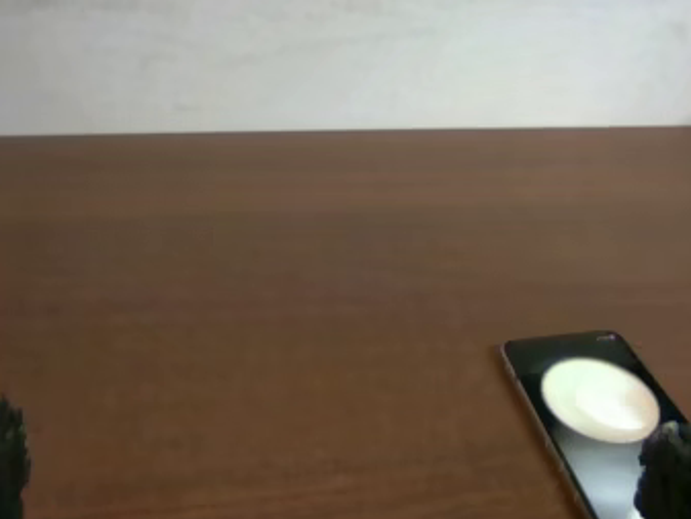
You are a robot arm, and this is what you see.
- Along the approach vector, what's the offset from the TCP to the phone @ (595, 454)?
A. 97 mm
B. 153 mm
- B
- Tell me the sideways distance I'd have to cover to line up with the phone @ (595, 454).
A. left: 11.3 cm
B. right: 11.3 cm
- B
